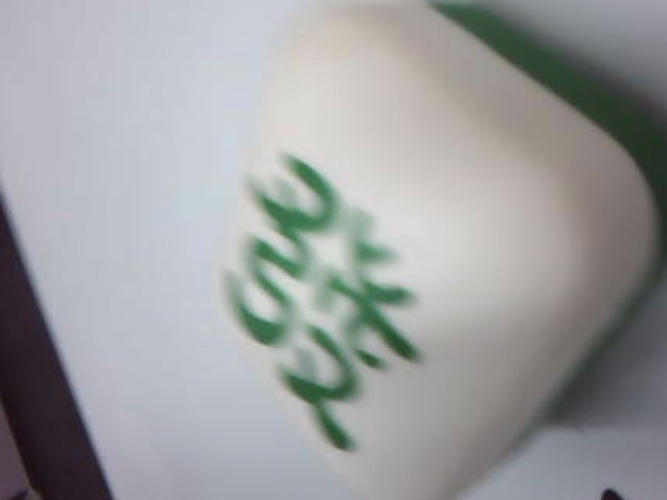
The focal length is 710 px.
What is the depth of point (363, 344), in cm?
13.5
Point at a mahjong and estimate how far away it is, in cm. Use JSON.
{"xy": [438, 254], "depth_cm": 11.9}
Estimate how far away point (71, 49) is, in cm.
35.4
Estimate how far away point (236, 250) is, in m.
0.16
